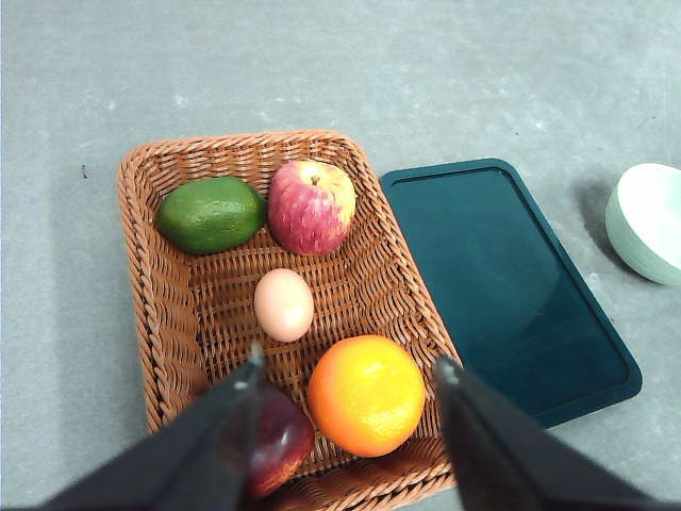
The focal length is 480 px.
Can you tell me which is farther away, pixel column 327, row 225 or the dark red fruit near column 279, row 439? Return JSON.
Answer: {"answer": "pixel column 327, row 225"}
